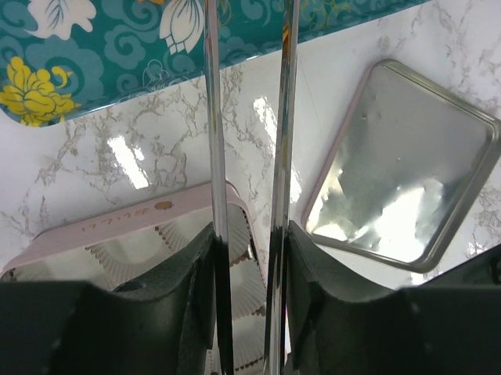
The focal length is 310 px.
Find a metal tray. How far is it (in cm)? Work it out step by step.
Location: (412, 158)
Edge pixels: (368, 257), (443, 89)
Span in the image = √((443 - 368)² + (257 - 89)²) = 184 px
True span ≈ 19.0 cm
Distance from the camera = focal length × true span / span in the image = 310 × 19.0 / 184 = 32.0 cm
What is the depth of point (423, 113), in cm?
30.4
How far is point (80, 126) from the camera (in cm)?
23.9
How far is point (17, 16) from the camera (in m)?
0.207
